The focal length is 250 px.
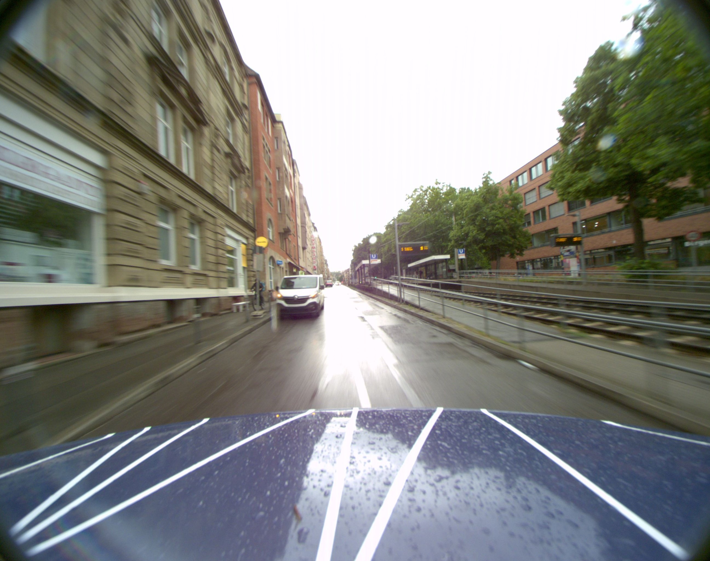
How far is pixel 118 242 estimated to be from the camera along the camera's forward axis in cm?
606

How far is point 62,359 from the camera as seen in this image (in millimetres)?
5165

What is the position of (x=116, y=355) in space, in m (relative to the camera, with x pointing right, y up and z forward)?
(-5.46, -1.65, 5.66)

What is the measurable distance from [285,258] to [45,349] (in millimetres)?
22831

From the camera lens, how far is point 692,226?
20.6m

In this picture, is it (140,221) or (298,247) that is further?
(298,247)

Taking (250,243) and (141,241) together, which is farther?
(250,243)

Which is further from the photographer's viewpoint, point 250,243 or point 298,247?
point 298,247

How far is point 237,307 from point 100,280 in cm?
689

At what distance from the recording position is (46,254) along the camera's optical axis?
17.4 feet

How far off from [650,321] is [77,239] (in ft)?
53.0

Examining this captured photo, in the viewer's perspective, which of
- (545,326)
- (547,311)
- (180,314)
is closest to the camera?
(545,326)

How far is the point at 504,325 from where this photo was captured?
307 inches

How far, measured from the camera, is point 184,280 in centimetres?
883

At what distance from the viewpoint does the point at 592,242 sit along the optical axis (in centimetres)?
2866

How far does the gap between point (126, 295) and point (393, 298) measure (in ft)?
41.4

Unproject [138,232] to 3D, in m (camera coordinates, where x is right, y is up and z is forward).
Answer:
(-5.92, 1.37, 6.78)

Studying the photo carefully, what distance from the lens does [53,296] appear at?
490cm

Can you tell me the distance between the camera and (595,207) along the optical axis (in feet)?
92.3

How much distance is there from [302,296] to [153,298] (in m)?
4.95

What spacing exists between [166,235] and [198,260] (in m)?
1.88

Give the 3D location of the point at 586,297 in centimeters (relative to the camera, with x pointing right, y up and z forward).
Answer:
(1152, -70, 1248)

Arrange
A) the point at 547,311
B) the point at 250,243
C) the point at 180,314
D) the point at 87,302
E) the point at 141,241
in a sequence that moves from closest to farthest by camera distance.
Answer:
the point at 87,302 → the point at 141,241 → the point at 180,314 → the point at 547,311 → the point at 250,243
